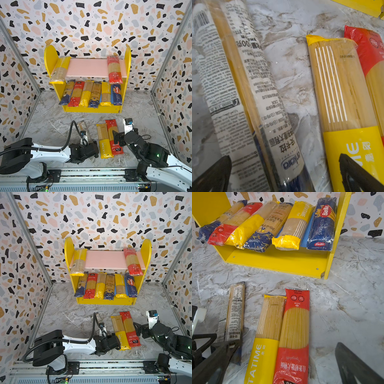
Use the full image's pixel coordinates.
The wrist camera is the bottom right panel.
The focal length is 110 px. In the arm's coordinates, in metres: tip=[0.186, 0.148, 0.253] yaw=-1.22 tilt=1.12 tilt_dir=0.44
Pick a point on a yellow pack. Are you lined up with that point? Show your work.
Yellow pack: pixel (269, 318)
Where the gripper would land, going straight down: (296, 364)
Gap right in the image ≈ -0.075 m
Gap up in the image ≈ 0.114 m
Image right, in the arm's axes = (cos(yaw), sin(yaw)) = (cos(-1.22), sin(-1.22)) = (0.344, -0.939)
Image up, in the arm's axes = (-sin(yaw), cos(yaw)) = (0.939, 0.344)
Move = gap right × image right + gap up × image up = -0.075 × (0.344, -0.939) + 0.114 × (0.939, 0.344) = (0.081, 0.110) m
Target = tip + move = (0.186, 0.148) + (0.081, 0.110) = (0.267, 0.258) m
Length of the move = √(0.081² + 0.110²) = 0.137 m
Lined up (within 0.02 m)? 0.137 ≥ 0.02, so no
